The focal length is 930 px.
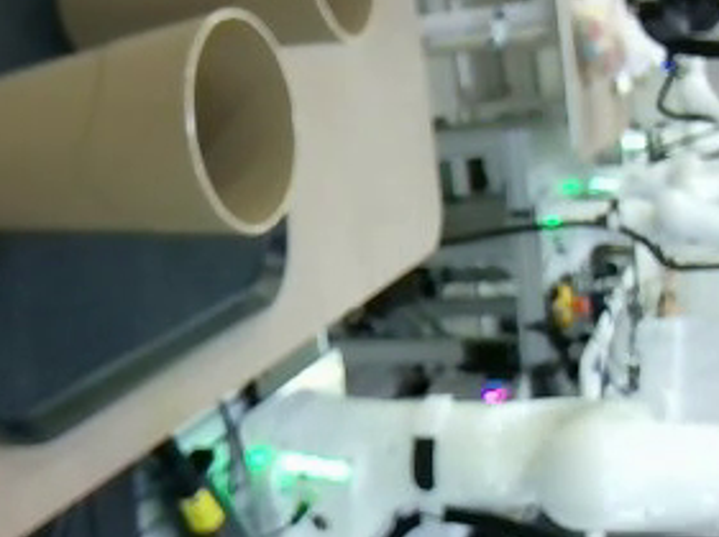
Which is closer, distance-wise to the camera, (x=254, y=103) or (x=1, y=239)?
(x=254, y=103)

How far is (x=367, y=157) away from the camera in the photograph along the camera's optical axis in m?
0.874

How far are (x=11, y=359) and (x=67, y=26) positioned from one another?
0.606ft

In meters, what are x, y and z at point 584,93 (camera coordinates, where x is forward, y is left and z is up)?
(2.082, -0.520, 0.400)

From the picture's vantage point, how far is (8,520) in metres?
0.435

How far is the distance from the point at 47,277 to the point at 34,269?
1.2 cm

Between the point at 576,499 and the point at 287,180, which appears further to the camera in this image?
the point at 576,499

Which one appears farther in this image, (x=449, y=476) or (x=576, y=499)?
(x=449, y=476)

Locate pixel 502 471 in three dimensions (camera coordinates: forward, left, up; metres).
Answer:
(0.898, -0.143, -0.199)

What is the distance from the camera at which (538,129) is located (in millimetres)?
2396

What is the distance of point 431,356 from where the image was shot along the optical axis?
8.814 feet

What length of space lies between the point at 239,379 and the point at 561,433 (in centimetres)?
35.7

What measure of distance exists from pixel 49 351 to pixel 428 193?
24.50 inches

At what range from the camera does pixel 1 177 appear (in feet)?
1.185

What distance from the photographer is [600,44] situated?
6.714ft

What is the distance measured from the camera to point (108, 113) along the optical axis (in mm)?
329

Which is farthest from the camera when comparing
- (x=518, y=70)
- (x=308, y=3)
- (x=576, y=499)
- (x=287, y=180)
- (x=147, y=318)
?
(x=518, y=70)

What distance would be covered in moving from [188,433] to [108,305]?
0.350 metres

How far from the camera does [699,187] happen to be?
2.131m

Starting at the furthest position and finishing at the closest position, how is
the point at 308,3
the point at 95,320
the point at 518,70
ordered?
the point at 518,70, the point at 95,320, the point at 308,3

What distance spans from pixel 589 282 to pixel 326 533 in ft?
5.902

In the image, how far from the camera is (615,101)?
2.383 m

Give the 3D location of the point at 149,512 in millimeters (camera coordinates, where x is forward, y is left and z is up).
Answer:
(786, 182, -215)
